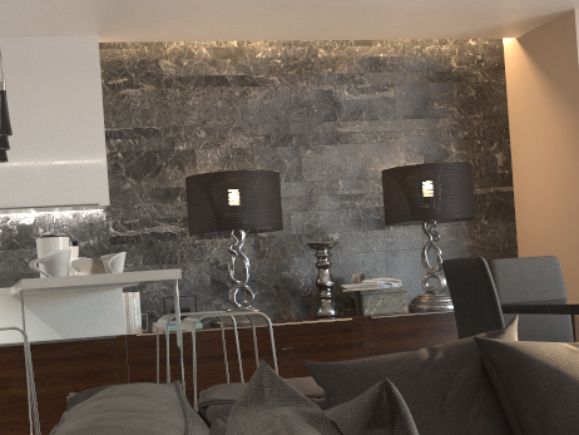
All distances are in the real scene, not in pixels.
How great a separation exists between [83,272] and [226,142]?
4.78 feet

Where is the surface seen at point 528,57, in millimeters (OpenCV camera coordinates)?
(1612, -1077, 7552)

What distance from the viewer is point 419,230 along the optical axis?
761 cm

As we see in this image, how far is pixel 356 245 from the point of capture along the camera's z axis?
748cm

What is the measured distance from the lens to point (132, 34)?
680 cm

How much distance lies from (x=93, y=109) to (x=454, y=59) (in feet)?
8.54

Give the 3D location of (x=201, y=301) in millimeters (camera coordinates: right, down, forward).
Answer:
(-577, 549, 7163)

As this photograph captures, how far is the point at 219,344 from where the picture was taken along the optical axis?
6460 mm

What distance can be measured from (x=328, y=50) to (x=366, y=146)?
2.26 ft

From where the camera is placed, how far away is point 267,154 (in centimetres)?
736

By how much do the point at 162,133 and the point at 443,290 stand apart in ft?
6.88

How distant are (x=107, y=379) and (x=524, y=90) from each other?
3473 millimetres

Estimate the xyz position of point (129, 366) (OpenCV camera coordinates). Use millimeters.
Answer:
(-922, 861, 6305)

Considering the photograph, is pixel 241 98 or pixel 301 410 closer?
pixel 301 410

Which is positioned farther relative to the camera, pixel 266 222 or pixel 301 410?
pixel 266 222

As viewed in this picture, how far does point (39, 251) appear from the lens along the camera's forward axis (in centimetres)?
638

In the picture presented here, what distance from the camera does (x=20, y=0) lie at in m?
5.87

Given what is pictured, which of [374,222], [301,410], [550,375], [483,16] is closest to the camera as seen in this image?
[301,410]

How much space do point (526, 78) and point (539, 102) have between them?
242 mm

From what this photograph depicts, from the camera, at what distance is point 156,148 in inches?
282

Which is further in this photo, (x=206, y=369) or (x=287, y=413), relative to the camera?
(x=206, y=369)

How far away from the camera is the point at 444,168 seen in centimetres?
702

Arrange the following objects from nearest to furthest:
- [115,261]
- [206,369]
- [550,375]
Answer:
[550,375], [115,261], [206,369]
